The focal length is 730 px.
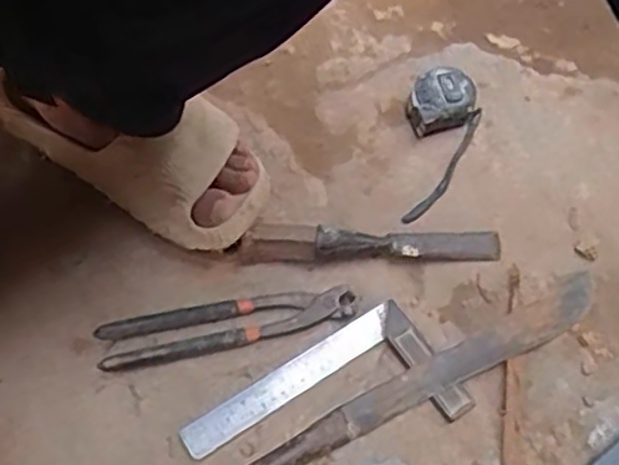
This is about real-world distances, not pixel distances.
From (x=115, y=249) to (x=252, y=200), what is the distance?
0.132 m

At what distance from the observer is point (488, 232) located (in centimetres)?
70.5

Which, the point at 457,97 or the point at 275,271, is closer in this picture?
the point at 275,271

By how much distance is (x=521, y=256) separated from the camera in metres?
0.702

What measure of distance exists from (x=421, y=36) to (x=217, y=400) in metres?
0.443

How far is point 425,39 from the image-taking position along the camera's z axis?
2.588ft

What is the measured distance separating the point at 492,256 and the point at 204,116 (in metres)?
0.299

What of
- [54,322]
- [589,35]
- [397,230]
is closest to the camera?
[54,322]

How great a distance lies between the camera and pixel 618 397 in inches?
26.06

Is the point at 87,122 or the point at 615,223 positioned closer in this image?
the point at 87,122

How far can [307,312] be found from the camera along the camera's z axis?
2.090 ft

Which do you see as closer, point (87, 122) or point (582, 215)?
point (87, 122)

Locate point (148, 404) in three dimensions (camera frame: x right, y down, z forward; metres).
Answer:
(-0.131, 0.140, 0.594)

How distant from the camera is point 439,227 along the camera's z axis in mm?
699

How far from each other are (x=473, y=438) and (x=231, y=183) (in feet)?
0.980

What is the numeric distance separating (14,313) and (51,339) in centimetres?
4.1

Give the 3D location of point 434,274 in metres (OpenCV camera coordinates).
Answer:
(0.116, 0.039, 0.693)

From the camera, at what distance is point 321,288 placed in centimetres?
65.5

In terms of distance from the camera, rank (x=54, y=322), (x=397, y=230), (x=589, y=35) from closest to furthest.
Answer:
(x=54, y=322), (x=397, y=230), (x=589, y=35)

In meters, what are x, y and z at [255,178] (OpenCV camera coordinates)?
(-0.048, -0.048, 0.655)

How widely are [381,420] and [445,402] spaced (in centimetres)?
5.9

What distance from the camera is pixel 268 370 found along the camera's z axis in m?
0.614

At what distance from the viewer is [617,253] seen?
0.709 metres
